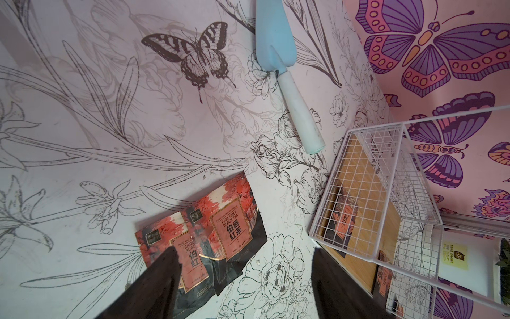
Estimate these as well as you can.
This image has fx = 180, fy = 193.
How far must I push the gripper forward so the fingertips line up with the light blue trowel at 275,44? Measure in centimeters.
around 20.2 centimeters

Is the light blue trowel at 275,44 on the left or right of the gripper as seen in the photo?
right

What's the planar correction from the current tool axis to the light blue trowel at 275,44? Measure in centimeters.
right 3.7 centimeters, then up 10.4 centimeters

